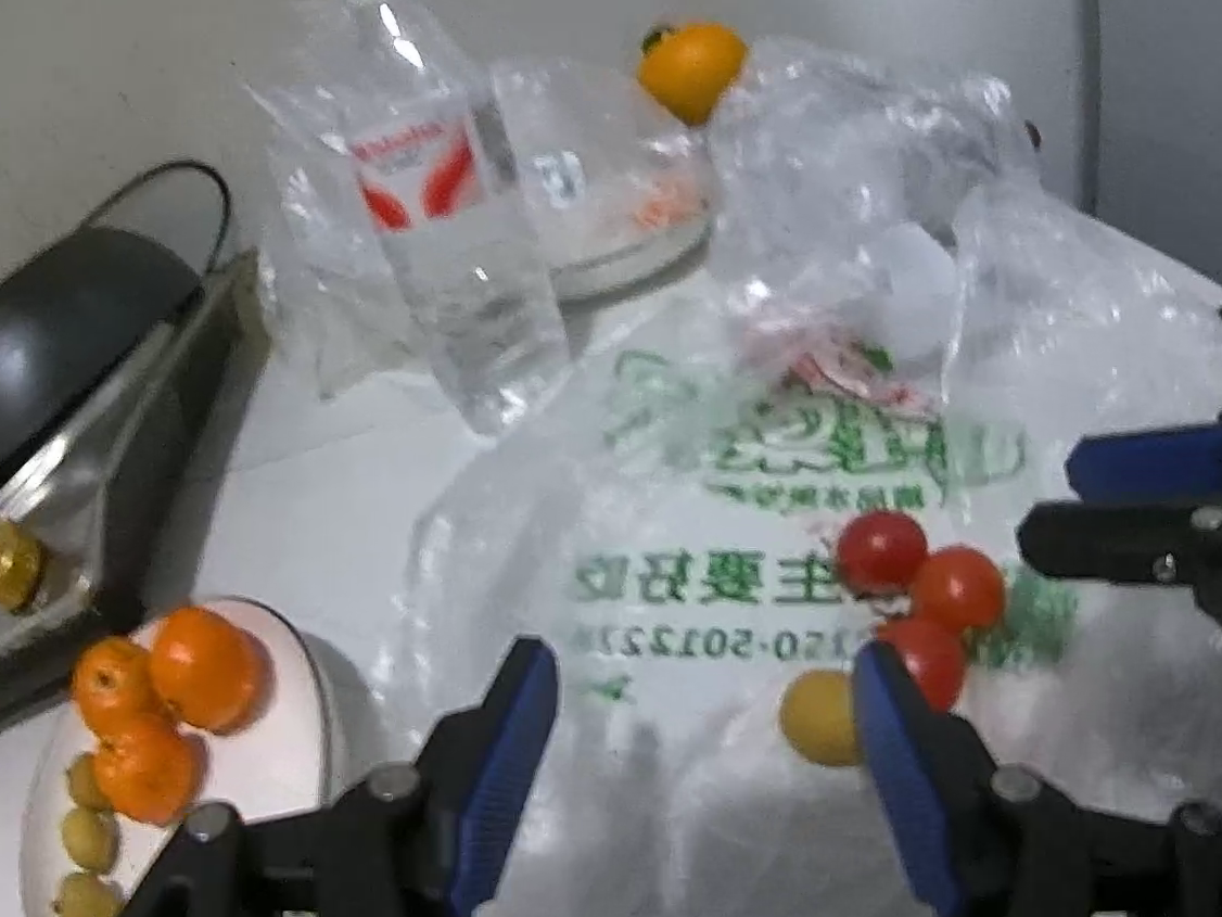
The side of the image the orange at (206, 667) must move toward to reach the yellow-green round fruit at (815, 716) is the right.
Sliding the tomato at (881, 549) over to the white plate at (272, 771) would move it in the image in this vertical direction: down.
The tomato at (881, 549) sits, compared with the white plate at (272, 771), to the right in the photo.
In this shot, the vertical image direction of the yellow-green round fruit at (815, 716) with respect to the tomato at (881, 549) is down.
